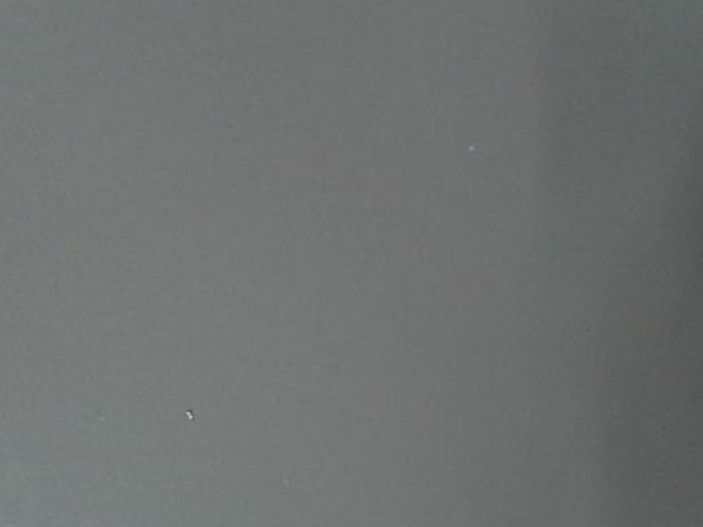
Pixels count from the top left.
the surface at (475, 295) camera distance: 33 cm
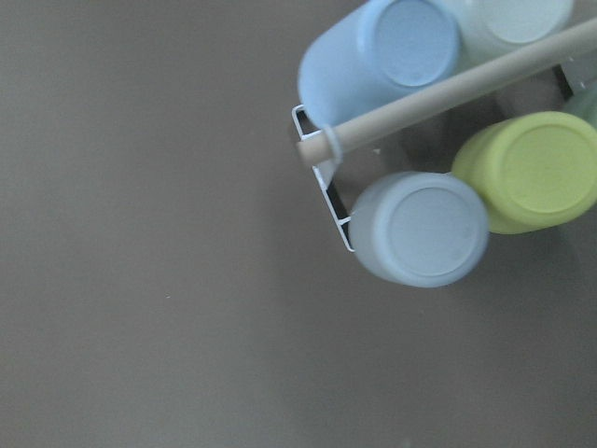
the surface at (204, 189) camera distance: 38 cm
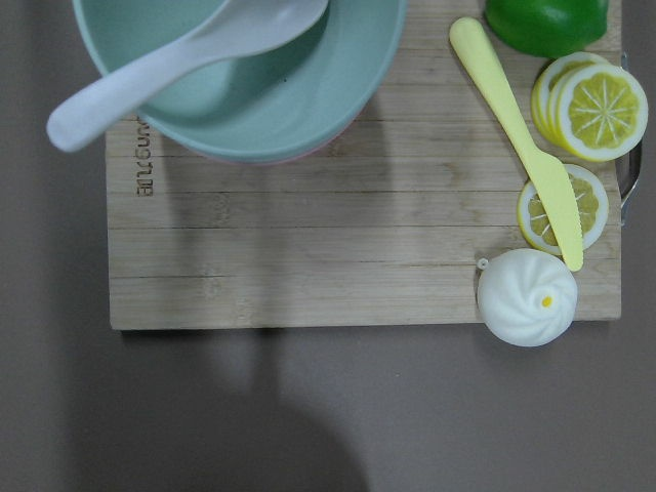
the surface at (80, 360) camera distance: 31 cm
